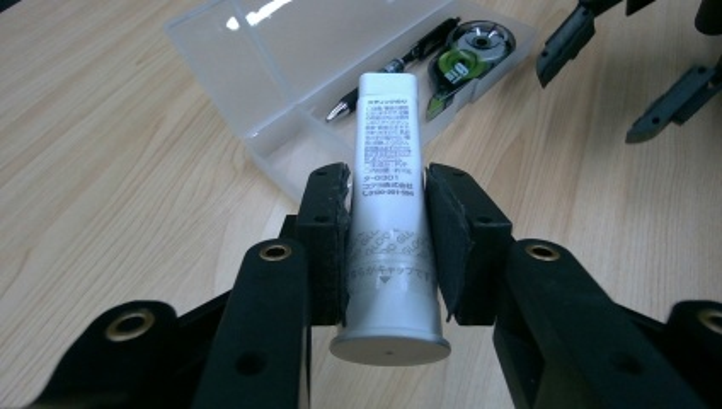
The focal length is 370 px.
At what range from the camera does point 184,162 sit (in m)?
0.238

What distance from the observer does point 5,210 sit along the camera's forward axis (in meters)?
0.224

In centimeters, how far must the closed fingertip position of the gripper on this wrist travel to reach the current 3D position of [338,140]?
13.5

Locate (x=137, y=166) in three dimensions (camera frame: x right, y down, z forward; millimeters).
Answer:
(-145, -25, 238)

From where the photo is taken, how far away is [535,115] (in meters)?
0.247

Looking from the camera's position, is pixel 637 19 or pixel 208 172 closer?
pixel 208 172

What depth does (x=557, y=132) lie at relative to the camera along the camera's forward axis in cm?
23.8

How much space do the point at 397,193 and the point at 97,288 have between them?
0.182 metres

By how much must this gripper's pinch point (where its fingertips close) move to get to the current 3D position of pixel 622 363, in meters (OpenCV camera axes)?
(0.027, 0.021, -0.059)

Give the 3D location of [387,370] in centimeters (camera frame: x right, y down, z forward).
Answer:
(1.2, 7.5, 16.6)

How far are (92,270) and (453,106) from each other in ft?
0.769

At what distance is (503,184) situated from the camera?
21.8 centimetres

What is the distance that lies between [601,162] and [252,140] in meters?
0.215

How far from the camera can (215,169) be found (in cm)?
23.3

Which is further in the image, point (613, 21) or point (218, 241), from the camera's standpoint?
point (613, 21)

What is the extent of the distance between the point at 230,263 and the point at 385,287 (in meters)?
0.137

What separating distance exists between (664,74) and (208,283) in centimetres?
33.3

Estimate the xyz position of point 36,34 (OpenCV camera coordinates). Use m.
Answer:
(-0.285, -0.149, 0.323)

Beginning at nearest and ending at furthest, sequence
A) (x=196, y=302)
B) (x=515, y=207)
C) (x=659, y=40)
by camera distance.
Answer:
(x=196, y=302) < (x=515, y=207) < (x=659, y=40)

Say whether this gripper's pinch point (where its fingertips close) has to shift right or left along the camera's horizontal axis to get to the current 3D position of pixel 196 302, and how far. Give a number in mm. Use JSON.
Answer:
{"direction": "left", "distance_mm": 93}

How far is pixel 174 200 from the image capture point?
8.74 inches

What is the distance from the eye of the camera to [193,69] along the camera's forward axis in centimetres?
20.4

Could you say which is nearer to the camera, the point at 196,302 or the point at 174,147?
the point at 196,302

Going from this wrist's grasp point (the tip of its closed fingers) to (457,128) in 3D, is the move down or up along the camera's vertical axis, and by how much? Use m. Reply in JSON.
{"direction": "up", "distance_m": 0.052}

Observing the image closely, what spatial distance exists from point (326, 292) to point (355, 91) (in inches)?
7.88

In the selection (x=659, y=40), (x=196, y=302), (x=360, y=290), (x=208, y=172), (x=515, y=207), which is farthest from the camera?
(x=659, y=40)

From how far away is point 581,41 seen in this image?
208 millimetres
